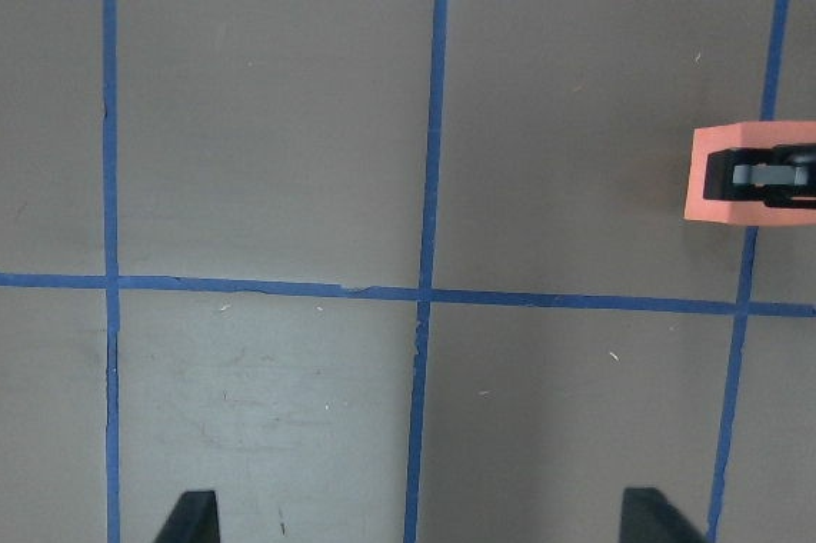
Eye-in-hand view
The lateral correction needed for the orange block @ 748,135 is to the right.
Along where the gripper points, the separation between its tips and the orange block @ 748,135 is 11 inches.
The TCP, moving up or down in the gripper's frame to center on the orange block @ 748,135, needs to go 4 inches up.
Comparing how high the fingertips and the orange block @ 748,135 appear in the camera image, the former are lower.
